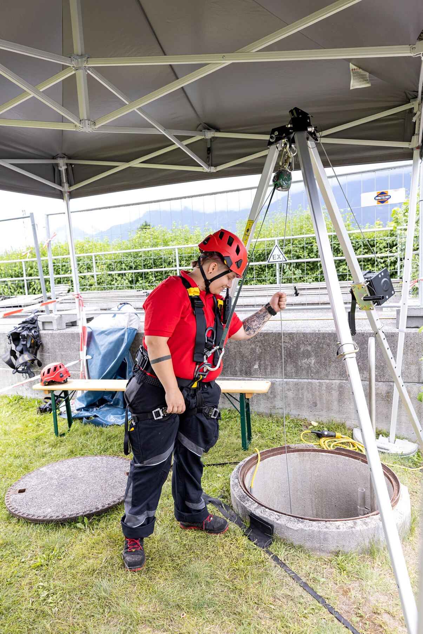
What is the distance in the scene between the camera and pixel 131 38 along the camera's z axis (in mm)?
3029

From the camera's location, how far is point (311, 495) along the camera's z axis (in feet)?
10.8

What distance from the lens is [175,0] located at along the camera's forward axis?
101 inches

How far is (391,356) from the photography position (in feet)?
6.93

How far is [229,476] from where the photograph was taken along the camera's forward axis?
3.45m

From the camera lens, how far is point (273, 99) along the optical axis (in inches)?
135

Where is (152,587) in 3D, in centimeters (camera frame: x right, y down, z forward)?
(-34, 154, 223)

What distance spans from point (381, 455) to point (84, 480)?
267 centimetres

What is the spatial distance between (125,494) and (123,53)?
3.33m

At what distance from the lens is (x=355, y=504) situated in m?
3.13

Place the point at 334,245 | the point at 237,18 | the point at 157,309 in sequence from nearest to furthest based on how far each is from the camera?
the point at 157,309, the point at 237,18, the point at 334,245

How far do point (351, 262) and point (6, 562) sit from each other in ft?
9.15

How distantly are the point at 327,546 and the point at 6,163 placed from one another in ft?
14.3

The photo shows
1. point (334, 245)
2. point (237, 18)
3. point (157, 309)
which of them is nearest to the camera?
point (157, 309)

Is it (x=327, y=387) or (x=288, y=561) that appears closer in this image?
(x=288, y=561)

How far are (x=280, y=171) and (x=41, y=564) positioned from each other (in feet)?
9.21

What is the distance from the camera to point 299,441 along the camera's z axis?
159 inches

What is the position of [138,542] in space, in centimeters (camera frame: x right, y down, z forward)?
(-46, 141, 245)

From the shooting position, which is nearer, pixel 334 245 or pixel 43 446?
pixel 43 446

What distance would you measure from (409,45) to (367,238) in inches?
153

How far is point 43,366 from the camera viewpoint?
5.72m

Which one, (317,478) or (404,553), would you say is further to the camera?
(317,478)

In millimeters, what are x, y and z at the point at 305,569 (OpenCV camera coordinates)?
(552, 1475, 2305)
